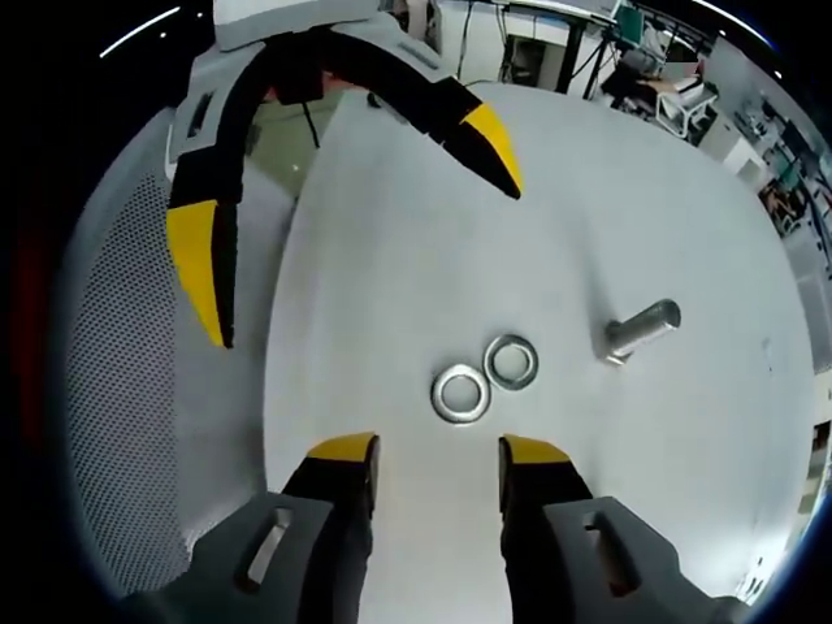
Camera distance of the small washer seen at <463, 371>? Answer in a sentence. In this image, the depth of the small washer seen at <463, 371> is roughly 16.0 centimetres.
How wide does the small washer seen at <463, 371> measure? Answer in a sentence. A gripper closing on the small washer seen at <463, 371> needs an opening of about 3.4 centimetres.
